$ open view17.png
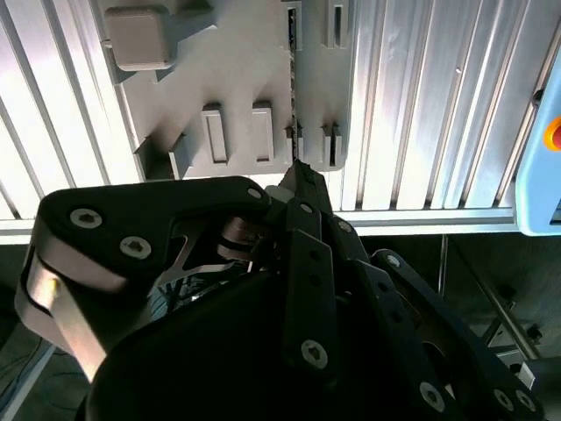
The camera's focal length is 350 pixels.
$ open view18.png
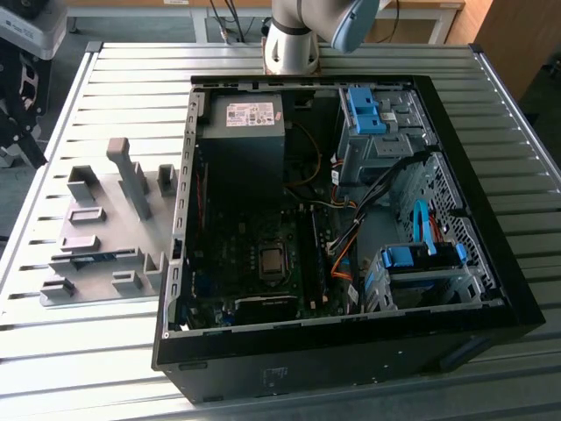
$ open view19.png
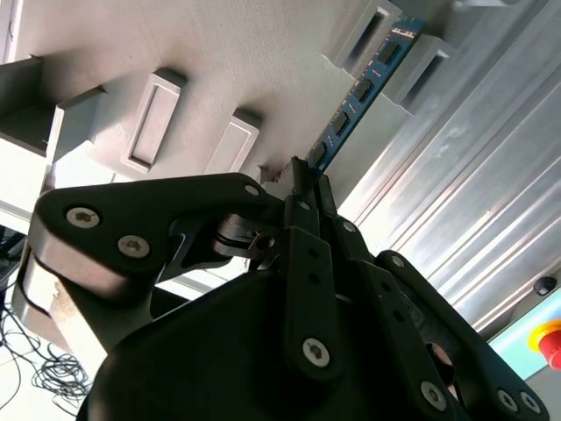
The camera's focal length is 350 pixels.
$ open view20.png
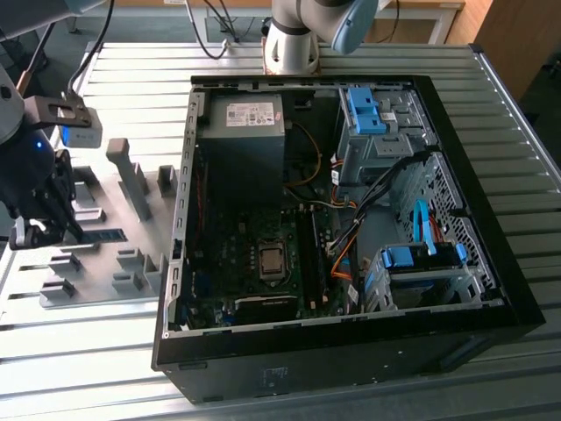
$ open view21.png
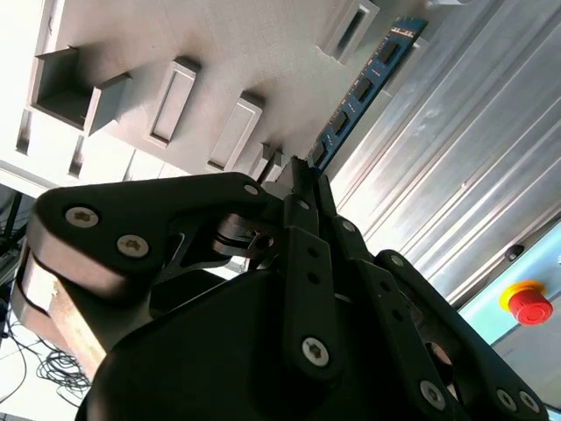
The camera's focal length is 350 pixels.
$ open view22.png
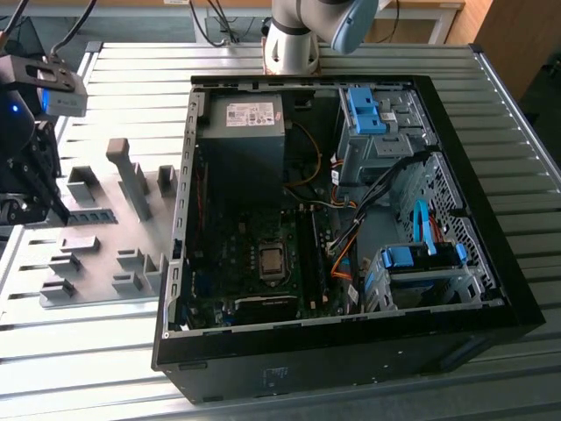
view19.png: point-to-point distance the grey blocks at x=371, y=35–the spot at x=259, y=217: 11 centimeters
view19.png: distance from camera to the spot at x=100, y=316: 7 centimeters
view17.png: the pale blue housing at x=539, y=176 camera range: 34 centimeters
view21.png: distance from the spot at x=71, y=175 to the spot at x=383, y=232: 26 centimeters
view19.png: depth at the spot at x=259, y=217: 12 centimeters
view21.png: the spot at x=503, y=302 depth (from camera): 30 centimeters
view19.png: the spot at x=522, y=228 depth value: 25 centimeters
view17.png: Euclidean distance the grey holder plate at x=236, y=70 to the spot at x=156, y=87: 8 centimeters
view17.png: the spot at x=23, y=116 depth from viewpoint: 34 centimeters
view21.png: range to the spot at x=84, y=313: 7 centimeters
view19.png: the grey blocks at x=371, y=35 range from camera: 16 centimeters
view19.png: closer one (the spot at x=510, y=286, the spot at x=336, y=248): the spot at x=336, y=248
